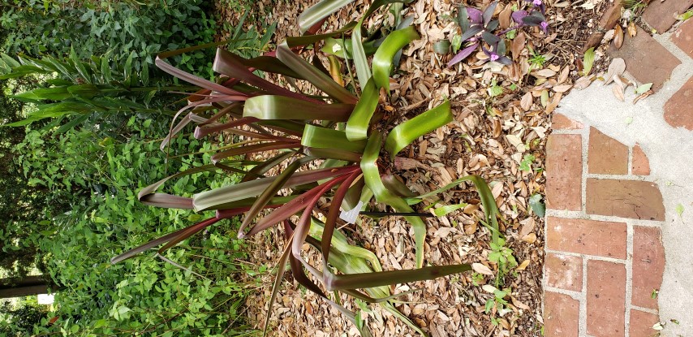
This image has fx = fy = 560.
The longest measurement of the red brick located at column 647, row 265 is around 20 cm.
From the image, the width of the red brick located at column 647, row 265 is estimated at 8 cm.
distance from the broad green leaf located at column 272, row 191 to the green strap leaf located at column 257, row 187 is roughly 8 cm
